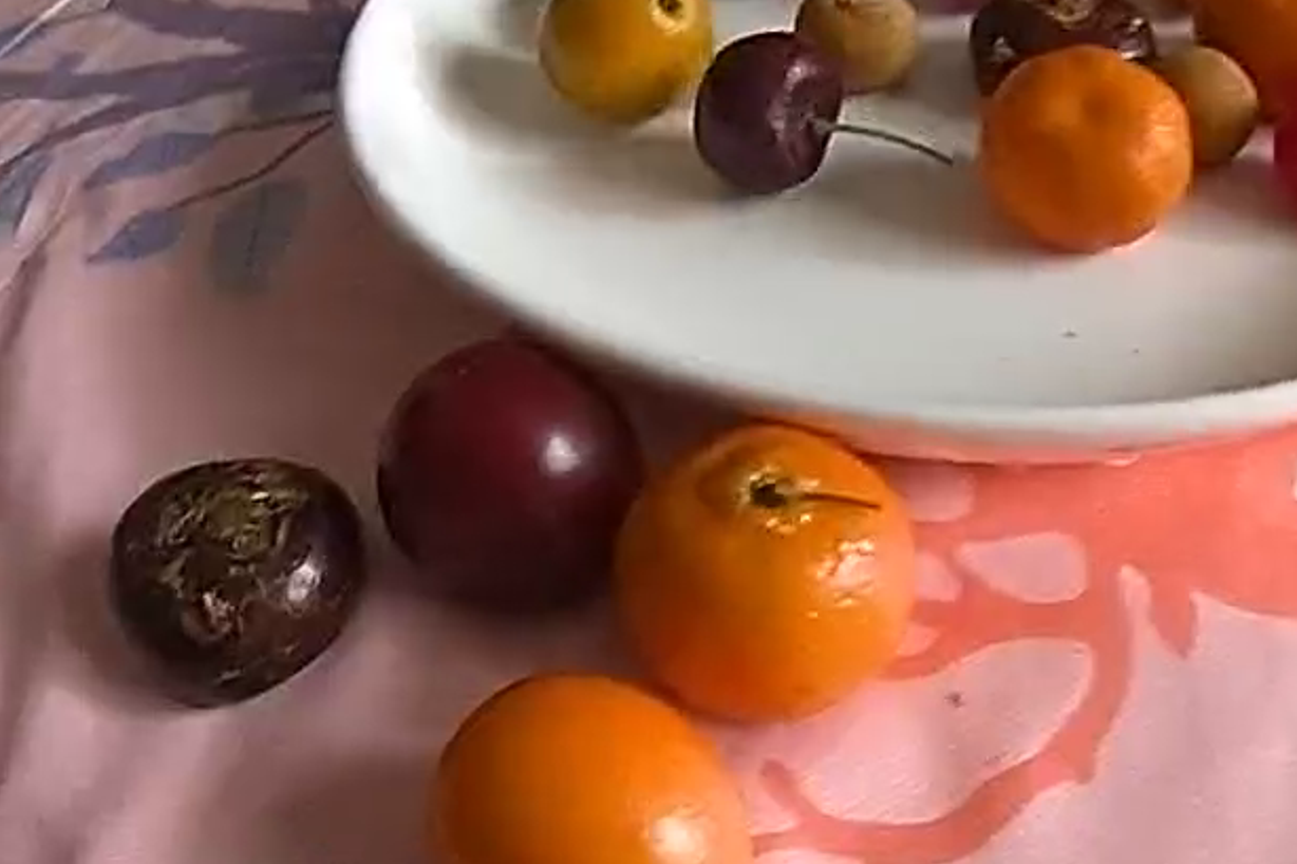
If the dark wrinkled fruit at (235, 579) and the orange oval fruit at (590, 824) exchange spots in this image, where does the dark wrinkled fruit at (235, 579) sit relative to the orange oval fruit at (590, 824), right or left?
Right.
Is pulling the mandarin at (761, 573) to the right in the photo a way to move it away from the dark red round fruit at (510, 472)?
Yes.
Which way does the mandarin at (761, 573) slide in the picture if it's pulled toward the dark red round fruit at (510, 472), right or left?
Left.
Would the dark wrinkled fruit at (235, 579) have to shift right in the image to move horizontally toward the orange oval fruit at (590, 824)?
Yes.
